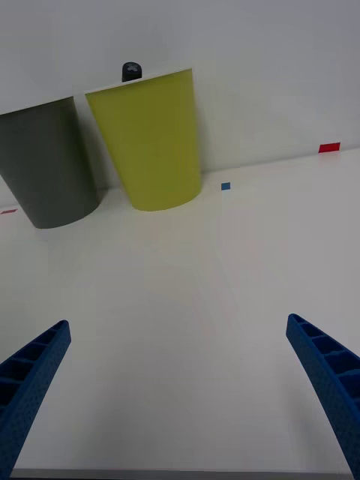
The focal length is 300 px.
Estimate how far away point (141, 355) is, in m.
0.29
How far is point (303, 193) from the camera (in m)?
0.52
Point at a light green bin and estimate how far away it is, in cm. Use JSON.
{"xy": [154, 142], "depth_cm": 50.7}
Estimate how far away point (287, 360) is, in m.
0.26
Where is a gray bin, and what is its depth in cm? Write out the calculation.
Position in the image: (49, 165)
Edges: (29, 108), (61, 226)
Size in pixels = sqrt((61 - 29)**2 + (226 - 108)**2) = 122 px
Physical size ~ 23.1 cm
Distance from the camera = focal length * physical size / size in pixels = 300 * 23.1 / 122 = 56.8 cm
